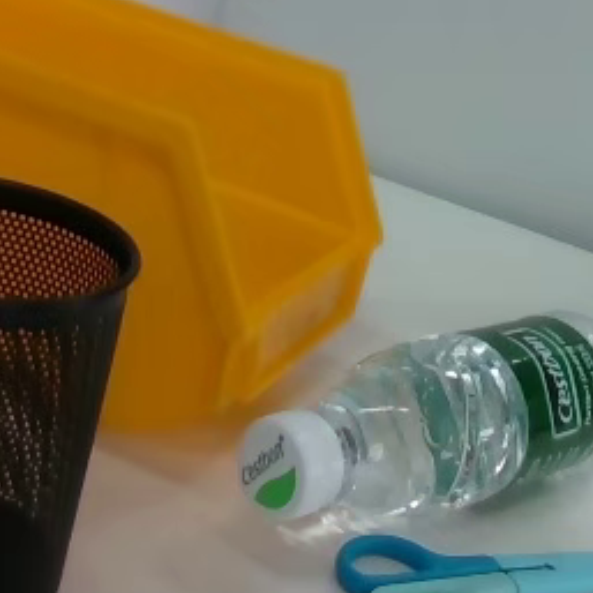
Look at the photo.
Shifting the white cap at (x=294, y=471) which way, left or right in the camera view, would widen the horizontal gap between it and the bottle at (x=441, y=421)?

left

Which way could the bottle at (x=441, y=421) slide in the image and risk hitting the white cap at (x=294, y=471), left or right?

left

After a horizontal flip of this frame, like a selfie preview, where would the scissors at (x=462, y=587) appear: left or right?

left

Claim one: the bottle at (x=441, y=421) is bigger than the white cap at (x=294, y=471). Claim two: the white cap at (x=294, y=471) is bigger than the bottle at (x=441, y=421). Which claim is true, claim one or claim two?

claim one

